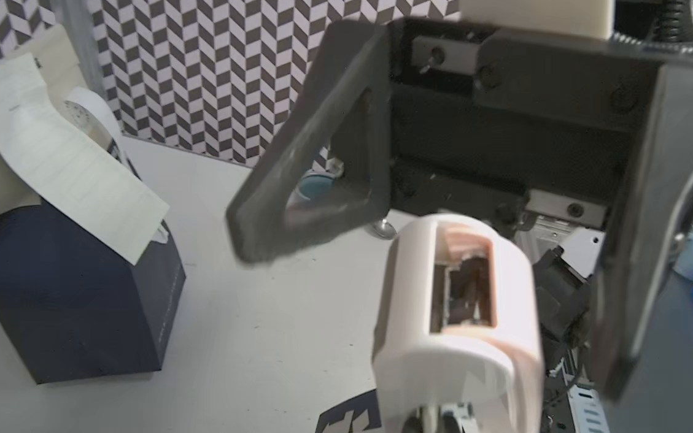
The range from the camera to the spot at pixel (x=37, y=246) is 0.349 m.
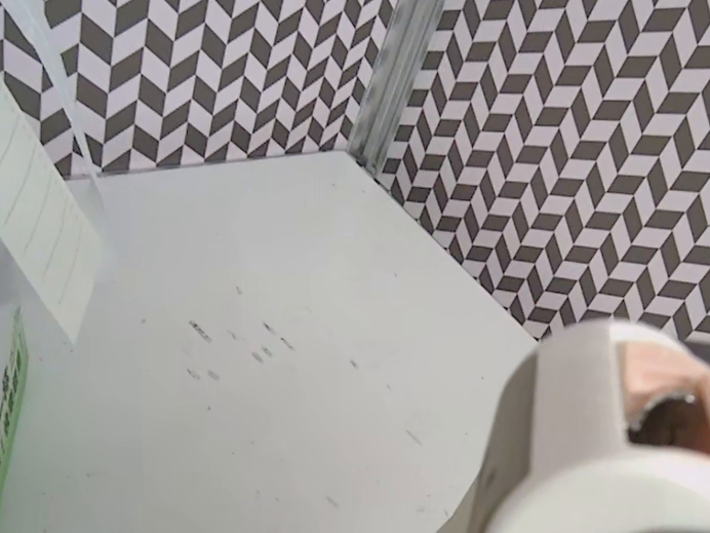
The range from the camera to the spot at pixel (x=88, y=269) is 0.317 m.
